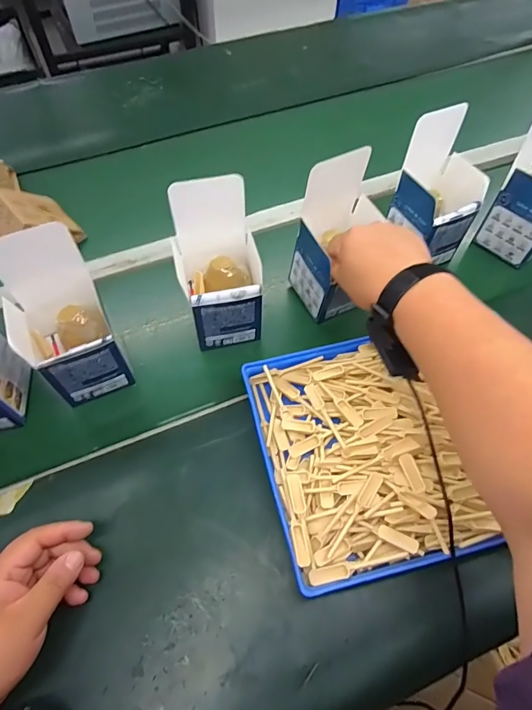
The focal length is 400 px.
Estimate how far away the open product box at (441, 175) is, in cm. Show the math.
Edges: (468, 103), (425, 241)
True size: about 19.4 cm
Size in pixels = sqrt((468 - 425)^2 + (241 - 103)^2) = 145 px
Distance = focal length * true size / size in pixels = 400 * 19.4 / 145 = 53.5 cm
